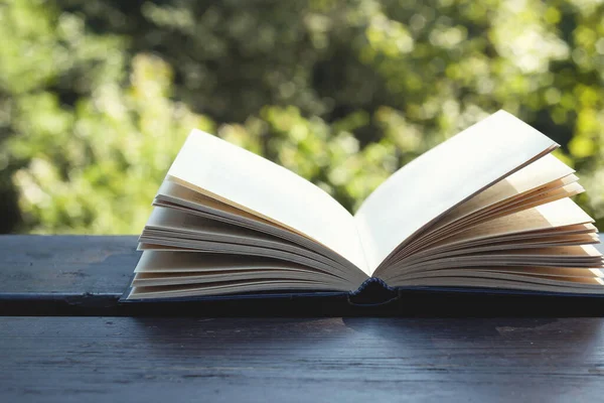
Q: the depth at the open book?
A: It's roughly 0.587 meters from the lens.
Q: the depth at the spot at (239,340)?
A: It's roughly 0.552 meters from the lens.
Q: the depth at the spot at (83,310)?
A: It's roughly 0.607 meters from the lens.
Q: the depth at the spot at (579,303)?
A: It's roughly 0.577 meters from the lens.
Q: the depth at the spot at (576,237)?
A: It's roughly 0.571 meters from the lens.
